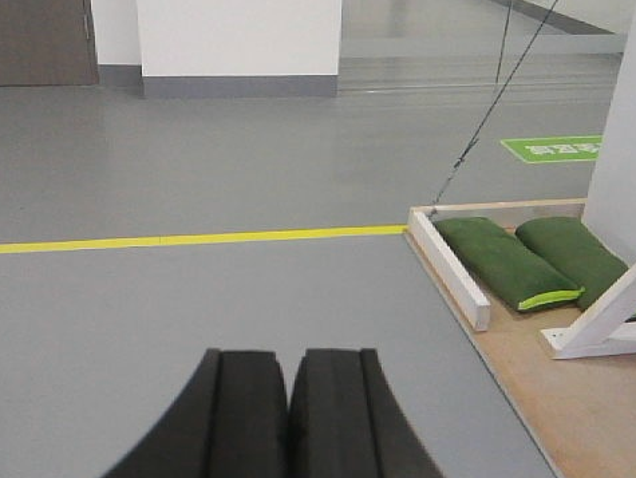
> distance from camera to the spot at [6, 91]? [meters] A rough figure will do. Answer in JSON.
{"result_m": 3.24}
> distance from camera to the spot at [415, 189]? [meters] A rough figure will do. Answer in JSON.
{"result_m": 2.36}
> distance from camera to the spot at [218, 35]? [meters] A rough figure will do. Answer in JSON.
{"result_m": 3.10}
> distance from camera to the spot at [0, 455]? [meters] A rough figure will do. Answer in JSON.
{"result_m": 1.24}
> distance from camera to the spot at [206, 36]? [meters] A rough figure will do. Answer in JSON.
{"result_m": 3.10}
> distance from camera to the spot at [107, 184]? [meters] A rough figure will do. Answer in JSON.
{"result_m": 2.32}
